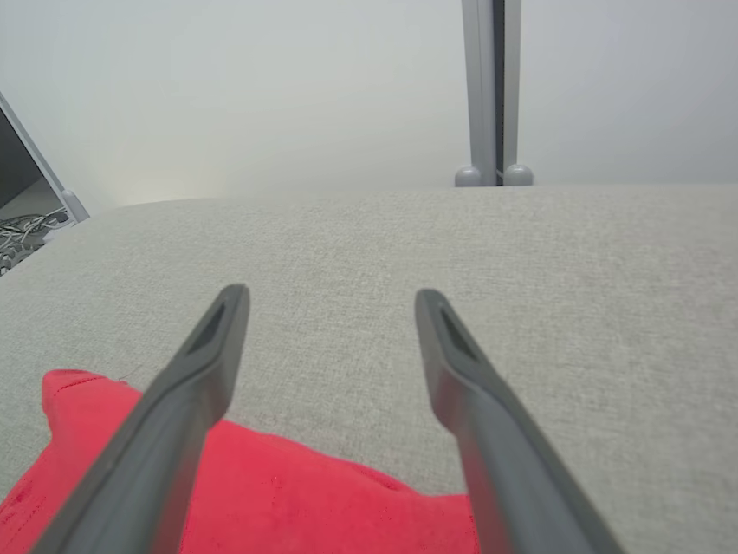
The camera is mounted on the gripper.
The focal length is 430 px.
The spot at pixel (417, 489) appears at a camera distance of 17.4 cm.
Looking at the spot at pixel (682, 153) and the spot at pixel (670, 460), the one further back is the spot at pixel (682, 153).
Relative to the camera, the spot at pixel (592, 392) sits at a depth of 19.5 cm.
The spot at pixel (682, 153) and the spot at pixel (419, 66) sit about 35.4 cm from each other.
The straight-line distance between the spot at pixel (607, 44) and the spot at pixel (592, 392) is 48.5 cm.
Between the spot at pixel (419, 66) and the spot at pixel (607, 44), the object deeper in the scene is the spot at pixel (419, 66).
The estimated distance from the spot at pixel (291, 519) to the spot at pixel (670, 460) is 14.5 cm.
The distance from the camera to the spot at pixel (291, 519) is 15.4 cm.
